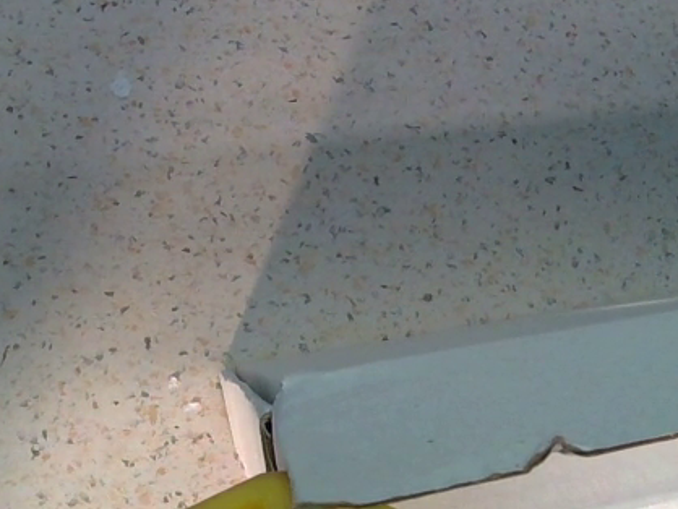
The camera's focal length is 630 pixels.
<question>The spot at pixel column 156, row 39 or the spot at pixel column 636, row 459: which one is farther away from the camera?
1) the spot at pixel column 156, row 39
2) the spot at pixel column 636, row 459</question>
<answer>1</answer>
<question>For the spot at pixel column 609, row 412 and the spot at pixel column 357, row 7, which is farther from the camera?
1) the spot at pixel column 609, row 412
2) the spot at pixel column 357, row 7</question>
<answer>2</answer>
<question>Depth of the spot at pixel column 437, row 253 from the viewer?
1) 0.159 m
2) 0.245 m
3) 0.378 m</question>
<answer>2</answer>
<question>So is the spot at pixel column 341, row 341 further from the camera than 0.1 m, would you say?
1) Yes
2) No</question>
<answer>1</answer>
<question>Is the spot at pixel column 484, row 80 out past 0.13 m from the camera?
1) Yes
2) No</question>
<answer>1</answer>
